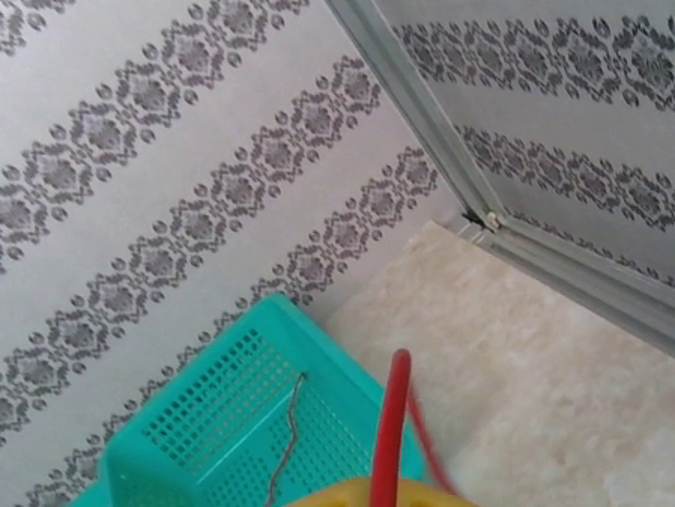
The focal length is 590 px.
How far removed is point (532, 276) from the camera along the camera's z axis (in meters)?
0.61

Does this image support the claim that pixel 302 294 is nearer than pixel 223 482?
No

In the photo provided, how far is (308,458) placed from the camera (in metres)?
0.60

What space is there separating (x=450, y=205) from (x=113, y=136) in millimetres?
408

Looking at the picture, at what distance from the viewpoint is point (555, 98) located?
1.539ft

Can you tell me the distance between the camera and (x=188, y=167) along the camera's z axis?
25.60 inches

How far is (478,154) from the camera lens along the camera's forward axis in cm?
68.9

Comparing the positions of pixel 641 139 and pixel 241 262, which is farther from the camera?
pixel 241 262

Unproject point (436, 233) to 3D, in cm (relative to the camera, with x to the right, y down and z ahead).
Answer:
(12.6, -2.4, 74.8)

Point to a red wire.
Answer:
(388, 431)

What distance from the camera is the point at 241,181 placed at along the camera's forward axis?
0.67m

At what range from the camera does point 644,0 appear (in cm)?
32.0

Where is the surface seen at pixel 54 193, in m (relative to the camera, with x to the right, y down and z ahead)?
(-0.283, -0.060, 0.615)

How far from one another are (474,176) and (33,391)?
0.57m

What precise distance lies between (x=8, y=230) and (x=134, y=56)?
0.21 m

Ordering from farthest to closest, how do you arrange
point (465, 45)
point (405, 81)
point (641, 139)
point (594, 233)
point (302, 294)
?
point (302, 294) > point (405, 81) > point (594, 233) > point (465, 45) > point (641, 139)

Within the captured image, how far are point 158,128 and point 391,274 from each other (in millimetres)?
318

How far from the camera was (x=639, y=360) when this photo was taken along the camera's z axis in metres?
0.45
